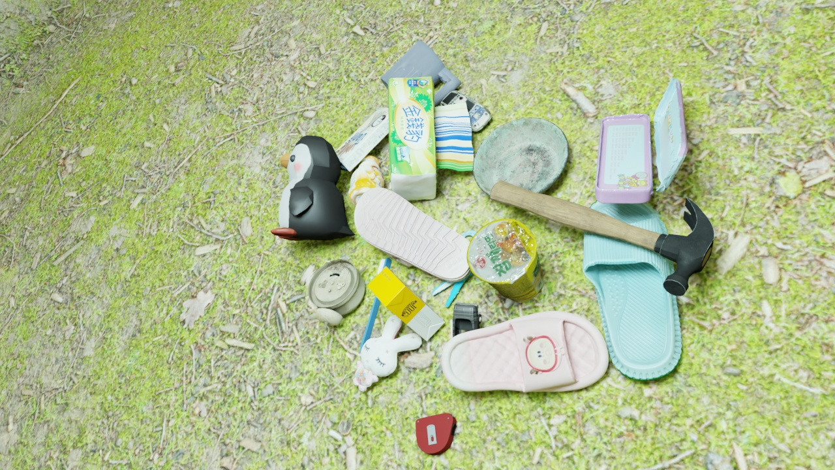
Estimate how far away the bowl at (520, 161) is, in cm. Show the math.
Endpoints: (475, 156), (568, 156)
Real size ≈ 15.1 cm
Size in the image = 568 - 475 = 93 px
Focal length ≈ 600 px
Depth = focal length · real size / size in the image = 600 · 15.1 / 93 = 97.4 cm
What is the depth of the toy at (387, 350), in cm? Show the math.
Endpoints: (415, 333), (360, 391)
Real size ≈ 12.3 cm
Size in the image = √((415 - 360)² + (391 - 333)²) = 80 px
Depth = focal length · real size / size in the image = 600 · 12.3 / 80 = 92.2 cm
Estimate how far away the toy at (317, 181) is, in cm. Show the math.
Endpoints: (311, 135), (311, 240)
Real size ≈ 18.5 cm
Size in the image = 240 - 135 = 105 px
Depth = focal length · real size / size in the image = 600 · 18.5 / 105 = 105.7 cm
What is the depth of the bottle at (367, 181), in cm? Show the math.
Endpoints: (348, 195), (381, 174)
Real size ≈ 7.2 cm
Size in the image = √((381 - 348)² + (195 - 174)²) = 39 px
Depth = focal length · real size / size in the image = 600 · 7.2 / 39 = 110.8 cm
